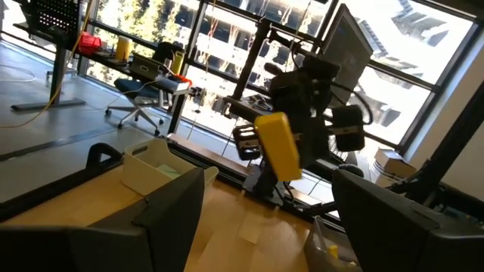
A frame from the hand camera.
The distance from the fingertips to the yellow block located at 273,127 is 19.9 cm.
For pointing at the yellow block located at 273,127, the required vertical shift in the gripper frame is down.
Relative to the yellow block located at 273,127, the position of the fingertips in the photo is lower.
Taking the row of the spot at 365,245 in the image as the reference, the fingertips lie above it.
